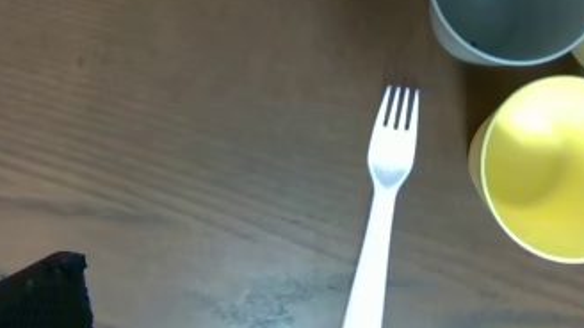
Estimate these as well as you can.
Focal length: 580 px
Would swinging the camera left bring the fork at (394, 132) closer to the middle of the image?
Answer:
no
If the fork at (394, 132) were pushed a little toward the left edge of the frame, would it get farther from the centre?
Answer:
no
